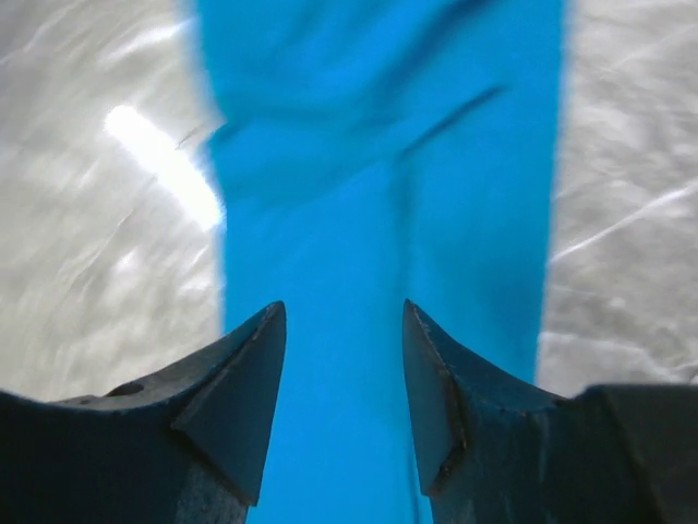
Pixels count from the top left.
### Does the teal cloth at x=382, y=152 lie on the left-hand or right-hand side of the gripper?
Right.

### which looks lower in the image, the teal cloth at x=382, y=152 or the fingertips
The fingertips.

